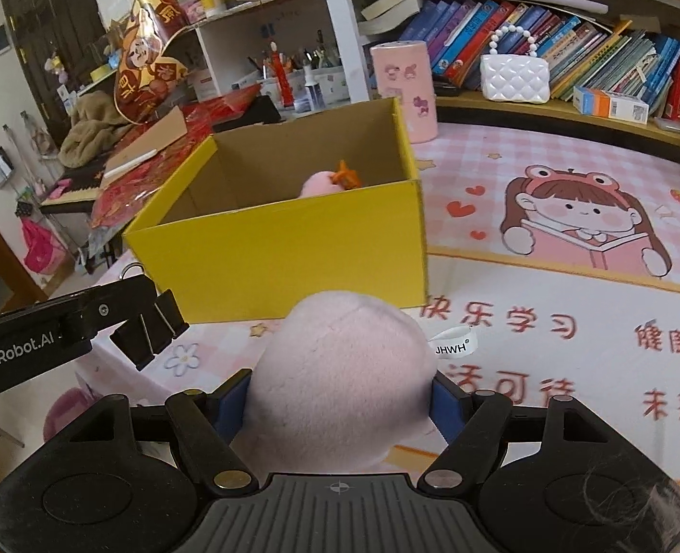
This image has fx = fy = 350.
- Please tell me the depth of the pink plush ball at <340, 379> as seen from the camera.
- 11.3 cm
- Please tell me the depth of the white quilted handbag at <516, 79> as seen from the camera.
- 49.5 cm
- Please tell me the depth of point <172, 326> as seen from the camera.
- 18.9 cm
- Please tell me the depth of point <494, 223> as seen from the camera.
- 35.9 cm
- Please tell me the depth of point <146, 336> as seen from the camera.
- 17.1 cm
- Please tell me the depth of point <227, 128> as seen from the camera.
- 67.6 cm
